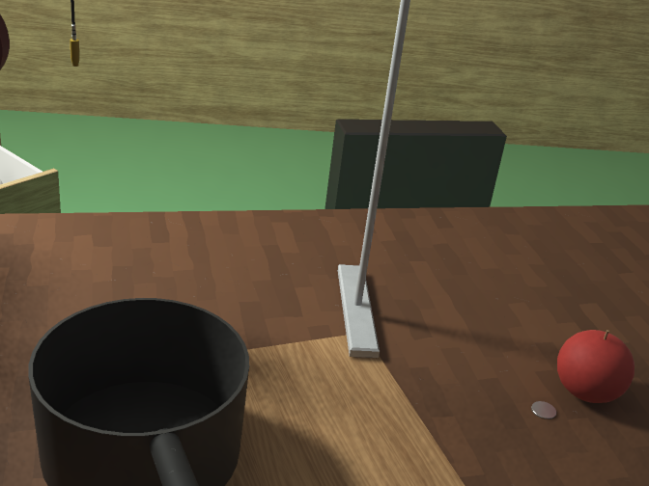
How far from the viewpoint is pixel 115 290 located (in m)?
0.890

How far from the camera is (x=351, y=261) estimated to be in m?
0.994

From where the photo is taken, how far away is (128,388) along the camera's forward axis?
753 millimetres

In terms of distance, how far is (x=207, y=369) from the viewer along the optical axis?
740 mm

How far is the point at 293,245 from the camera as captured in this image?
3.322 ft

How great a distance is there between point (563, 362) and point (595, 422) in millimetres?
64

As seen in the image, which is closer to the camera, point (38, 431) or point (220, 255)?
point (38, 431)

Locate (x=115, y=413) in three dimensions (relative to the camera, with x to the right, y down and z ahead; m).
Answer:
(-0.184, 0.150, 0.723)

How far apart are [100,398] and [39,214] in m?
0.358

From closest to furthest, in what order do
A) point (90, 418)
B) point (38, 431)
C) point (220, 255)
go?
point (38, 431), point (90, 418), point (220, 255)

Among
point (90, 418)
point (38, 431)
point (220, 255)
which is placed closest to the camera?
point (38, 431)

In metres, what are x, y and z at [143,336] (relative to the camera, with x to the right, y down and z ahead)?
(-0.163, 0.084, 0.737)

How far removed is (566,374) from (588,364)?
26mm

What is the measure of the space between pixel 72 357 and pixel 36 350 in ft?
0.203

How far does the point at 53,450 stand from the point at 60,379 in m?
0.097

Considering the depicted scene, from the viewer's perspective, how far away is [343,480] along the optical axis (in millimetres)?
690

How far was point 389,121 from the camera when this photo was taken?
785mm

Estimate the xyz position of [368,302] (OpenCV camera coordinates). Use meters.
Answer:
(0.048, 0.065, 0.901)

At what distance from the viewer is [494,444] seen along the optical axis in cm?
74.9

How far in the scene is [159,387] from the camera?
29.86 inches

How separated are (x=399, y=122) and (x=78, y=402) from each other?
1310 mm
